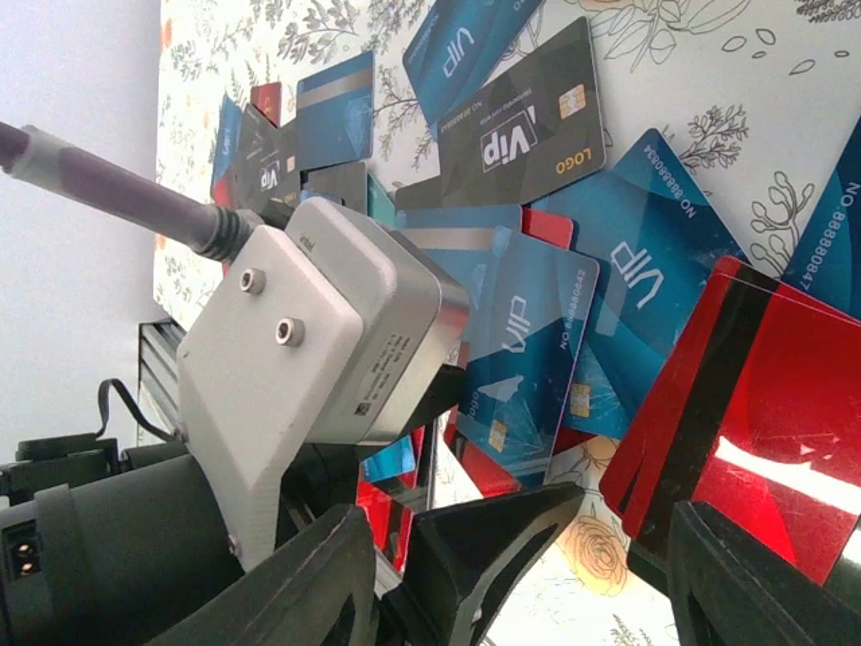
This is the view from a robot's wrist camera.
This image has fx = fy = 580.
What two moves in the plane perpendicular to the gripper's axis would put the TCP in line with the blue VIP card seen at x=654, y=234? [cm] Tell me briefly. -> You'd move 3.6 centimeters right and 2.3 centimeters up.
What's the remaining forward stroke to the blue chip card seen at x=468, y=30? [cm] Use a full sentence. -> Looking down the gripper's axis, the fingertips are behind the blue chip card seen at x=468, y=30 by 19.4 centimeters.
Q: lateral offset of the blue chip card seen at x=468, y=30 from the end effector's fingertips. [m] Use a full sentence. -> Relative to the jaws, the side-to-side position of the blue chip card seen at x=468, y=30 is 0.027 meters left.
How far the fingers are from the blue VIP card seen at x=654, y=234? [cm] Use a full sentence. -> The separation between the fingertips and the blue VIP card seen at x=654, y=234 measures 10.4 centimeters.
